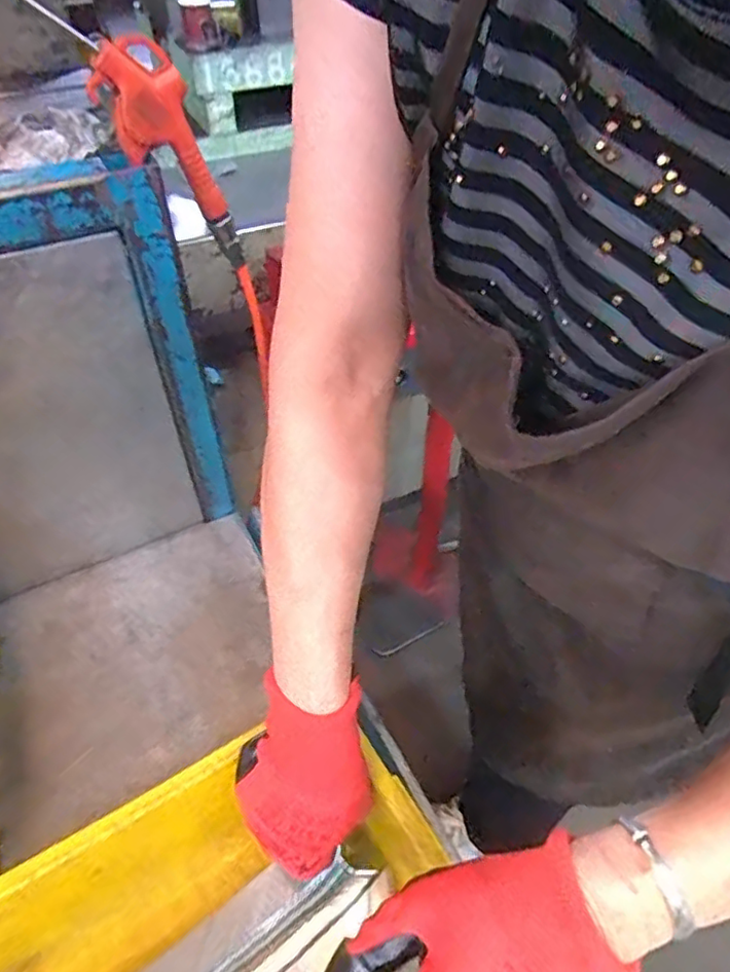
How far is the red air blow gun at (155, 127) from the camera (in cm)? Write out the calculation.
Endpoints: (108, 41), (243, 265)
Physical size ≈ 21.4 cm
Apparent size = sqrt((243 - 108)^2 + (265 - 41)^2) = 262 px
Focal length ≈ 610 px
Distance = focal length * physical size / apparent size = 610 * 21.4 / 262 = 49.8 cm
